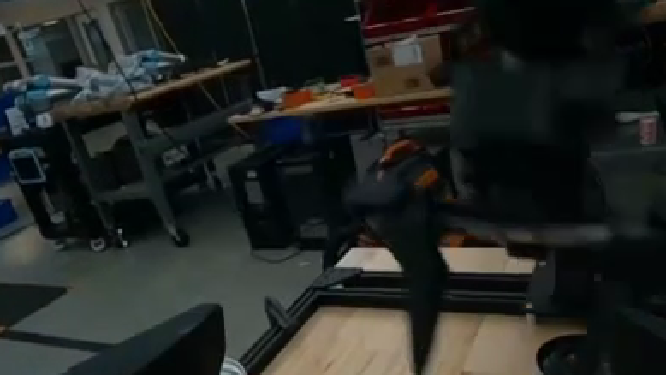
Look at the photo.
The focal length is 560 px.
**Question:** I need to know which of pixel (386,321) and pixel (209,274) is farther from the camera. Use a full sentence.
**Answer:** Of the pair pixel (386,321) and pixel (209,274), the one farther out is pixel (209,274).

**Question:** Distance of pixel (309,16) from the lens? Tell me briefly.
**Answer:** The photo places pixel (309,16) at a depth of 472 cm.

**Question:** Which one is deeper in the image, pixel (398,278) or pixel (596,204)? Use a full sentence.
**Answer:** Comparing pixel (596,204) with pixel (398,278), the object at greater depth is pixel (398,278).

